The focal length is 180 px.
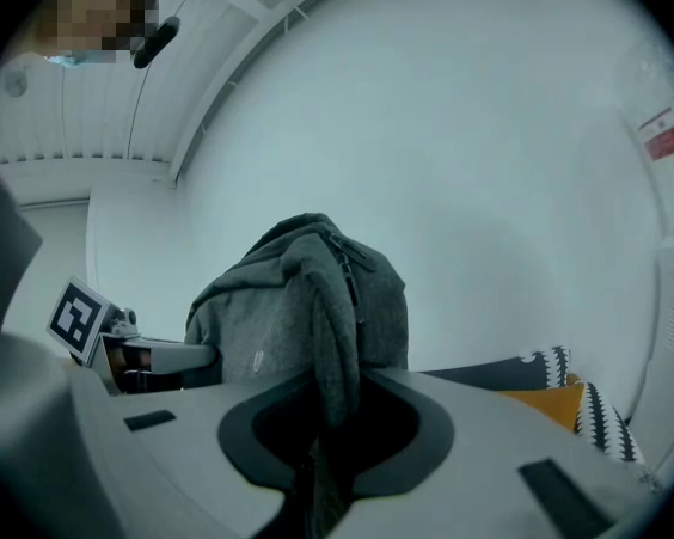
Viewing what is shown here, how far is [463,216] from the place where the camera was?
424mm

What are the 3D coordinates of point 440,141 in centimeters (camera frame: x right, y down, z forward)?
(29.8, -37.2, 41.7)

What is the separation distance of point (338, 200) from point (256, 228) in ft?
1.654

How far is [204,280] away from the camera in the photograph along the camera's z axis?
4.398ft

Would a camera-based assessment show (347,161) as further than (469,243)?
Yes

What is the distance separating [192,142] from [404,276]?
2.263 metres

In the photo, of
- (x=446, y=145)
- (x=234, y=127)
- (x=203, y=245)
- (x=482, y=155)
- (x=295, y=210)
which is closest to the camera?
(x=482, y=155)

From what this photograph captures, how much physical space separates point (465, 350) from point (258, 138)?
132.4 centimetres

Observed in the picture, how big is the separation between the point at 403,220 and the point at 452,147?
0.857 ft

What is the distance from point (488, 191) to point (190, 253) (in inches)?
85.42

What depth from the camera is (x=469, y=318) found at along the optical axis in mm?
443

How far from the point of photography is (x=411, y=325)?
0.539 meters

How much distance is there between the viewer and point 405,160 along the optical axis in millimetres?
480

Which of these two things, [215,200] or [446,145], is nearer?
[446,145]

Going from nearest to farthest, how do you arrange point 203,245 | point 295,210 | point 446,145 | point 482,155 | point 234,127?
point 482,155, point 446,145, point 295,210, point 234,127, point 203,245

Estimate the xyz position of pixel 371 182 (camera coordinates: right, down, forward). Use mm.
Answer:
(110, -285, 550)

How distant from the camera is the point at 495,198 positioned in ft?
1.207

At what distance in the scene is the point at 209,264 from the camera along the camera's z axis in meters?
1.252

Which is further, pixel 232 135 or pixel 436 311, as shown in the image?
pixel 232 135

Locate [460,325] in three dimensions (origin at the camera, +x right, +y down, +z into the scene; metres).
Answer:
(0.365, 0.166, 0.458)

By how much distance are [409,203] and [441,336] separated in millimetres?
417

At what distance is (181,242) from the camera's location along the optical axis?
1.550 metres

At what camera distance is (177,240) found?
1.531m
